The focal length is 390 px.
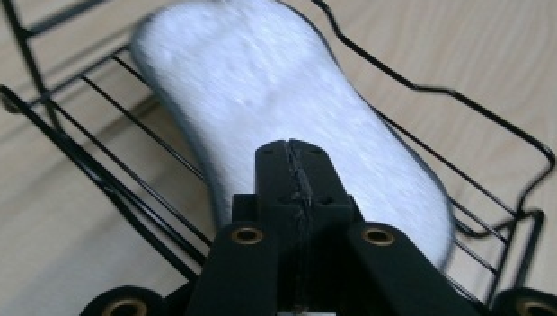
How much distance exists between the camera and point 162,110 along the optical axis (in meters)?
0.208

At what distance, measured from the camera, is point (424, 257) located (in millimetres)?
67

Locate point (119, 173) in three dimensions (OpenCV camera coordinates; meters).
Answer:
(-0.077, 0.007, 0.183)

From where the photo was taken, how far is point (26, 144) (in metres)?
0.179

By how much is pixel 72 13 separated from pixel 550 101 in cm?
32.2

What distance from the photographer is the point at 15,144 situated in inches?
6.97

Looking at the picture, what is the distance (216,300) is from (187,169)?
14.4 cm

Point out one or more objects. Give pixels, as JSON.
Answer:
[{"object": "wire rack", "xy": [94, 169]}]

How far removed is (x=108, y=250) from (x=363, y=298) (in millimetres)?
133

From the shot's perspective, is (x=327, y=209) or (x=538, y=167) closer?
(x=327, y=209)

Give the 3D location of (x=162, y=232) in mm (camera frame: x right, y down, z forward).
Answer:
(-53, 34, 175)

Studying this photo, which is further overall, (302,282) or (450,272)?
(450,272)

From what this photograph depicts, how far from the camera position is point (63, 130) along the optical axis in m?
0.182

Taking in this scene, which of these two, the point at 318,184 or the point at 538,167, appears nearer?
the point at 318,184

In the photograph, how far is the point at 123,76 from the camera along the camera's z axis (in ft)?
0.696

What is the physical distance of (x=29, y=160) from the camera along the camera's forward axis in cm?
17.5

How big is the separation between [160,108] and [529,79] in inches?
10.85

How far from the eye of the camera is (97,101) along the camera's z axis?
20.1cm
